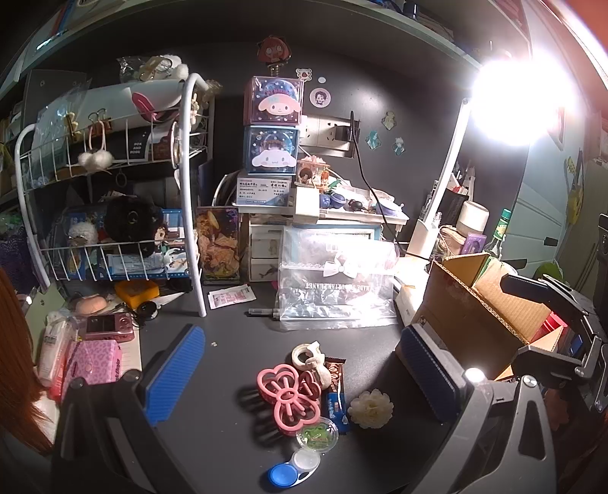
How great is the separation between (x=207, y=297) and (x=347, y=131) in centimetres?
45.0

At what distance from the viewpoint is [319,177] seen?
428 mm

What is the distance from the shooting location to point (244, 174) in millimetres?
373

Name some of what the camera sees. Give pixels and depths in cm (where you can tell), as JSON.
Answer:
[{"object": "white wire rack", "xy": [186, 189]}, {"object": "white clip", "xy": [311, 361], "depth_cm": 27.9}, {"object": "white fabric flower", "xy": [371, 408], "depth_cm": 23.0}, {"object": "snack bar", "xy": [335, 391], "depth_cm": 25.9}, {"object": "bright desk lamp", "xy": [513, 103]}, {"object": "dark desk", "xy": [236, 341], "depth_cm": 32.9}]

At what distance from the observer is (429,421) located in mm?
225

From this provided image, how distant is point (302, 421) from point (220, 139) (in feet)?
1.732

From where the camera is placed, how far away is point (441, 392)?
0.065 m

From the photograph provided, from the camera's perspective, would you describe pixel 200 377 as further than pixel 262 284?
No

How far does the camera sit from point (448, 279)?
0.725 feet

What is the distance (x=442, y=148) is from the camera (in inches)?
21.63

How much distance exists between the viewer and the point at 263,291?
438mm

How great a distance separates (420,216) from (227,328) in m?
0.616

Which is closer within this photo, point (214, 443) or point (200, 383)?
point (214, 443)

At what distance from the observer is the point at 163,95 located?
19.1cm

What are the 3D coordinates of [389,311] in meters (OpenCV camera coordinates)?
(0.164, 0.104, 0.412)

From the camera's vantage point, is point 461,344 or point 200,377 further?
point 200,377

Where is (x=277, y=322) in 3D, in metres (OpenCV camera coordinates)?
(-0.042, 0.110, 0.375)

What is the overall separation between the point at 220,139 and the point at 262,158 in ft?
0.570
